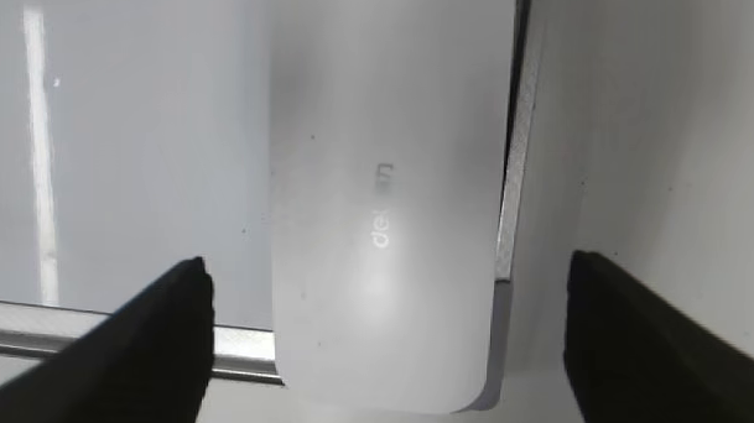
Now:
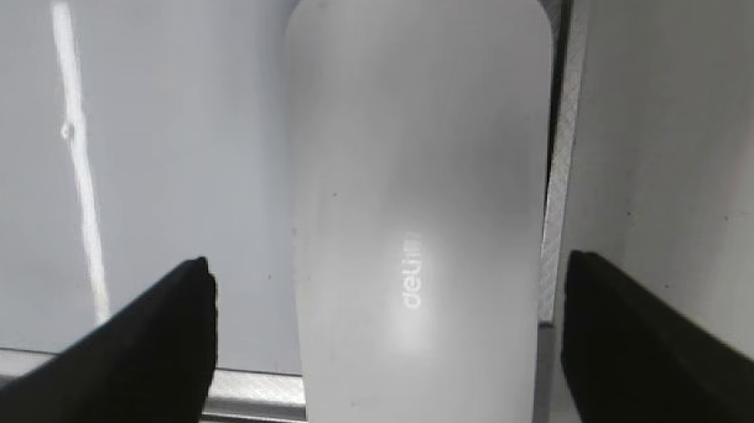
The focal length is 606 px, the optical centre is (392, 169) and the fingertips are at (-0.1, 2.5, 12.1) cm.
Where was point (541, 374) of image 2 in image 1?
[497, 328]
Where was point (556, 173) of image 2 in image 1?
[516, 136]
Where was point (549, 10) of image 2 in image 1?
out of view
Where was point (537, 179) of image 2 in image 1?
[499, 143]
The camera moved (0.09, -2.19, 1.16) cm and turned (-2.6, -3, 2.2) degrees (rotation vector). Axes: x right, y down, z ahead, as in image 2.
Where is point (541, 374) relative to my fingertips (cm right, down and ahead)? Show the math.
Match in image 1: (497, 328)
Lens distortion: small
With the camera's turn undone = (497, 328) rotated by (2.6, 3, -2.2) degrees = (534, 296)
Parallax in y = 296 − 374 = -78 px
Pixels from centre = 296 − 169 = 127 px
Depth = (focal length × move down − pixels from centre × move ahead) / parallax = (606 × (-2.19) − 127 × 1.16) / (-78) = (-1327.14 − 147.32) / (-78) = -1474.46 / (-78) = 18.9 cm
Right of the camera = (x − centre x) × depth / focal length = (541 − 392) × 18.9 / 606 = 4.6 cm
Down from the camera = (y − centre y) × depth / focal length = (374 − 169) × 18.9 / 606 = 6.4 cm
Offset = (right, down, depth) − fingertips = (4.6, 6.4, 18.9) − (-0.1, 2.5, 12.1) = (4.7, 3.9, 6.8) cm
Is that point where the fingertips would close? no
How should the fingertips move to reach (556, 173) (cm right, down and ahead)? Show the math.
Match in image 1: (516, 136)
Lens distortion: small
With the camera's turn undone = (516, 136) rotated by (2.6, 3, -2.2) degrees = (548, 102)
Parallax in y = 102 − 173 = -71 px
Pixels from centre = 102 − 169 = -67 px
Depth = (focal length × move down − pixels from centre × move ahead) / parallax = (606 × (-2.19) − (-67) × 1.16) / (-71) = (-1327.14 − (-77.72)) / (-71) = -1249.42 / (-71) = 17.6 cm
Right of the camera = (x − centre x) × depth / focal length = (556 − 392) × 17.6 / 606 = 4.8 cm
Down from the camera = (y − centre y) × depth / focal length = (173 − 169) × 17.6 / 606 = 0.1 cm
Offset = (right, down, depth) − fingertips = (4.8, 0.1, 17.6) − (-0.1, 2.5, 12.1) = (4.9, -2.4, 5.5) cm
Is that point where the fingertips would close? no
